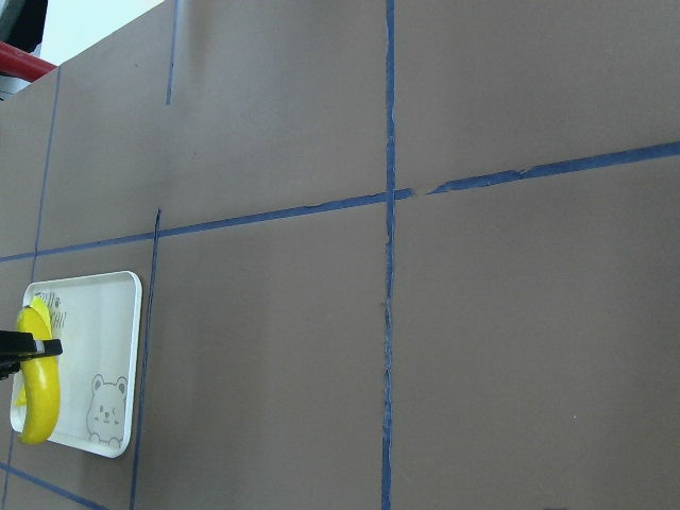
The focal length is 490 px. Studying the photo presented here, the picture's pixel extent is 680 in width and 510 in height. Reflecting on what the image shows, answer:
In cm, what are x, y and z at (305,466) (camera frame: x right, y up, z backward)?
(-3.7, -22.1, -50.9)

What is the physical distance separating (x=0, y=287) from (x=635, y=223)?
116.0cm

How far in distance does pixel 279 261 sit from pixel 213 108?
10.55 inches

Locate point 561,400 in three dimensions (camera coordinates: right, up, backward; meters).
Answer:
(0.169, -0.113, -0.378)

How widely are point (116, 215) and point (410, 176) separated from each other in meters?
0.54

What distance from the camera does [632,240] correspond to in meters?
0.37

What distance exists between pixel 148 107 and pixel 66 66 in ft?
1.19

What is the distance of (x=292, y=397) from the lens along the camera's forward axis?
1.746ft

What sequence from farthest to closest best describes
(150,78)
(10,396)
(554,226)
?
(10,396)
(150,78)
(554,226)

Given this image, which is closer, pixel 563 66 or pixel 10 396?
pixel 563 66

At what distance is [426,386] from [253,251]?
0.27 m

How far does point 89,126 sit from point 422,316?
0.76 metres

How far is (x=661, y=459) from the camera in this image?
0.34 meters

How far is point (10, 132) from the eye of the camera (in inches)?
45.06

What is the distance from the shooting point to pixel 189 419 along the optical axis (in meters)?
0.63

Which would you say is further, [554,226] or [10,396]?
[10,396]

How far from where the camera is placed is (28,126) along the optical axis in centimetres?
108.4

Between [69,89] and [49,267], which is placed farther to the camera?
[69,89]

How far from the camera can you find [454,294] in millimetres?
442

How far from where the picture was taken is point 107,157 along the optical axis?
85.1 centimetres

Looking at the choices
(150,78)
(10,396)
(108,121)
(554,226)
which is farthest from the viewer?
(10,396)

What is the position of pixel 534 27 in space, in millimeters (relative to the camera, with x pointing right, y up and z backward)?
(172, 201, -435)

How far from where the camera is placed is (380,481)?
0.46m
